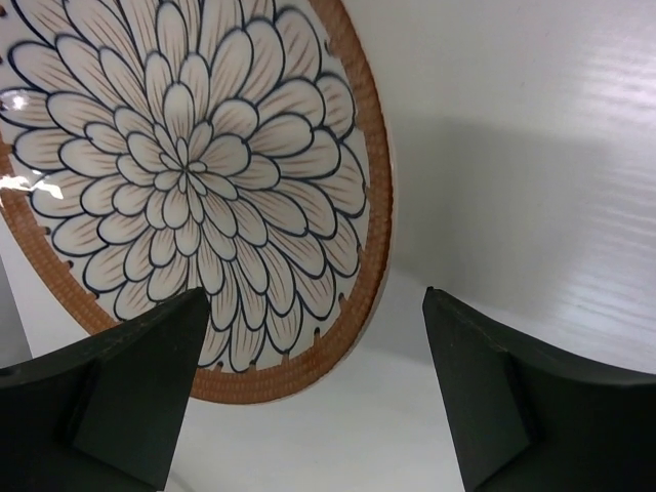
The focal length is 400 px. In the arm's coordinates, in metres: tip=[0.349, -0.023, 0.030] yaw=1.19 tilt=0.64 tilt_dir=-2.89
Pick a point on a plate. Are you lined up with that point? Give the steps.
Plate: at (197, 142)
Where the gripper would land if lowered straight down: (321, 289)
Offset right in the image ~ -0.060 m
Offset up in the image ~ 0.051 m
Image right, in the arm's axes = (cos(yaw), sin(yaw)) = (cos(1.19), sin(1.19)) = (0.372, 0.928)
Image up, in the arm's axes = (-sin(yaw), cos(yaw)) = (-0.928, 0.372)
Move = offset right * image right + offset up * image up = -0.060 * (0.372, 0.928) + 0.051 * (-0.928, 0.372) = (-0.070, -0.037) m
Goal = tip + move = (0.349, -0.023) + (-0.070, -0.037) = (0.279, -0.060) m
Distance to move = sqrt((-0.070)**2 + (-0.037)**2) = 0.079 m
Lined up (within 0.02 m)? 0.079 >= 0.02, so no
